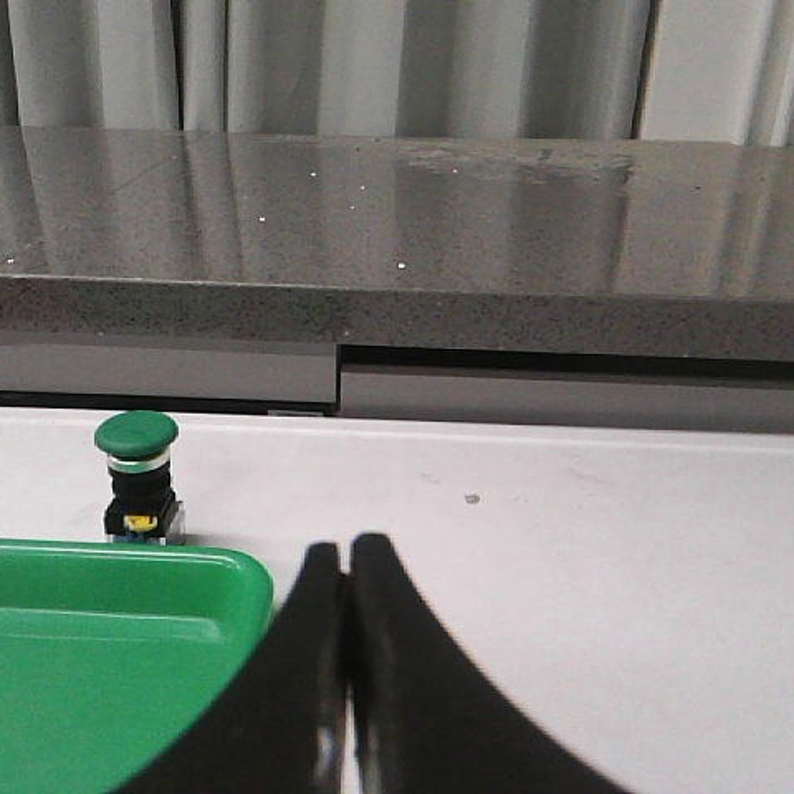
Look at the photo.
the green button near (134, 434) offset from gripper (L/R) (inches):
4.0 left
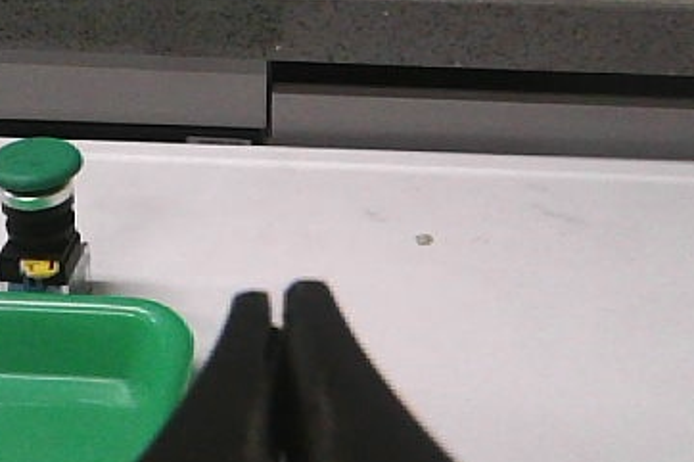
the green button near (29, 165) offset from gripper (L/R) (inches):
4.0 left
